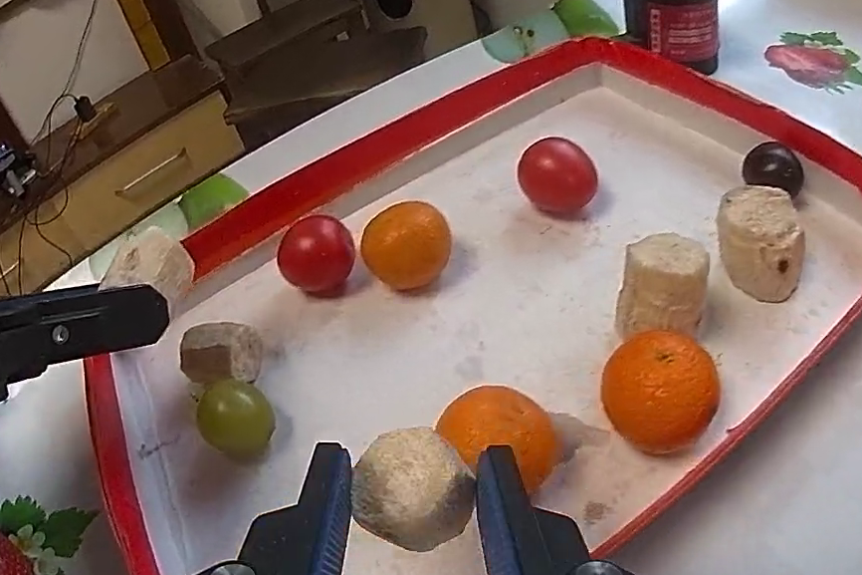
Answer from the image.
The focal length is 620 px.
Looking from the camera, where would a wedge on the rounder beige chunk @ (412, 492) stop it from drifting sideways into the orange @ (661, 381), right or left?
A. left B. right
B
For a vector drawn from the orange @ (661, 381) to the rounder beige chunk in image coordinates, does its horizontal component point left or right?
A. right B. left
B
